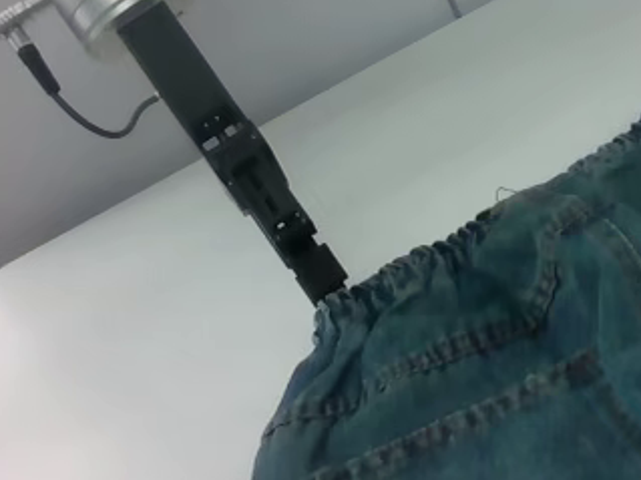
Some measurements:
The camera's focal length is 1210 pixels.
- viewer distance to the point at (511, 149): 0.660 m
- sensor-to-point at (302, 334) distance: 0.586 m
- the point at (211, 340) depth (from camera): 0.627 m
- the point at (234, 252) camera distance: 0.716 m
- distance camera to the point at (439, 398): 0.467 m
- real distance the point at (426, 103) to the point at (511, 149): 0.134 m
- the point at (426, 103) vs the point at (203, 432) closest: the point at (203, 432)
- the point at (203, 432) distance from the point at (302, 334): 0.068 m
